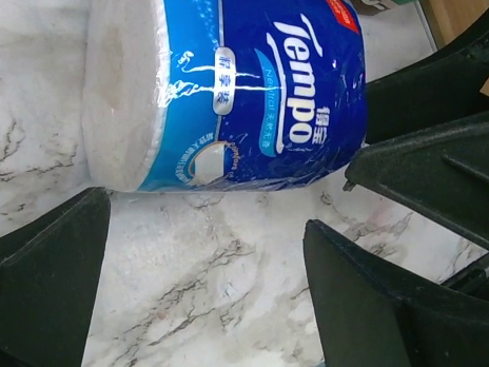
Q: How much further along its pointing direction must the tool tip go to reach the level of the roll near (x=192, y=72)? A rough figure will do.
A: 4 cm along the approach axis.
Q: gripper axis vs the roll near (x=192, y=72): inside 3 cm? Return a boolean.
A: false
Q: With 3 cm more along my pointing direction, would I still be short of the marble near (x=204, y=323)? Return a boolean.
A: false
